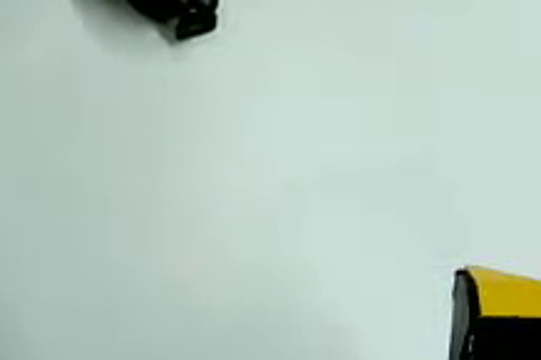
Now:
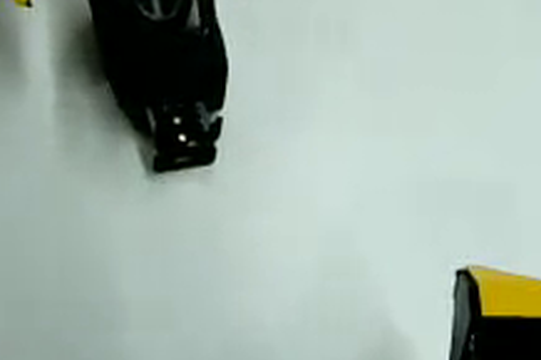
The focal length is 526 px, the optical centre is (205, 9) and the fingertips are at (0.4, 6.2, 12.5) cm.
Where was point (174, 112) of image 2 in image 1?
out of view
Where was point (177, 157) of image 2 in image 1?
[191, 25]
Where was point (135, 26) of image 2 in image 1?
out of view
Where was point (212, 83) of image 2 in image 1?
out of view
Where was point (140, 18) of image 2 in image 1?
out of view
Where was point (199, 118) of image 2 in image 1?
out of view
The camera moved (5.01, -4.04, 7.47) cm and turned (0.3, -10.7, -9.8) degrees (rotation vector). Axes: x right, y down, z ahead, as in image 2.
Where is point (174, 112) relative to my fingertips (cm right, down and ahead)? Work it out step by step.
Match in image 1: out of view, so can't triangulate
Estimated depth ≈ 19.5 cm
Right of the camera = (x − centre x) × depth ÷ focal length = (174 − 205) × 19.5 ÷ 526 = -1.1 cm
Down from the camera = (y − centre y) × depth ÷ focal length = (112 − 9) × 19.5 ÷ 526 = 3.8 cm
From the fingertips = (right, down, depth) − fingertips = (-1.1, 3.8, 19.5) − (0.4, 6.2, 12.5) = (-1.5, -2.4, 7.0) cm
Is that point where the fingertips would close? no
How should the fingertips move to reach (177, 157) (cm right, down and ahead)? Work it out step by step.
Match in image 1: (191, 25)
Lens distortion: small
Without the rotation = (191, 25) rotated by (-0.3, 10.7, 9.8) degrees = (287, 34)
Shift in y = 34 − 157 = -123 px
Pixels from centre = 34 − 9 = 25 px
Depth = (focal length × move down − pixels from centre × move ahead) ÷ shift = (526 × (-4.04) − 25 × 7.47) ÷ (-123) = (-2125.04 − 186.75) ÷ (-123) = -2311.79 ÷ (-123) = 18.8 cm
Right of the camera ≈ -1.0 cm
Down from the camera ≈ 5.5 cm
From the fingertips = (right, down, depth) − fingertips = (-1.0, 5.5, 18.8) − (0.4, 6.2, 12.5) = (-1.4, -0.7, 6.3) cm
Is that point where the fingertips would close? no
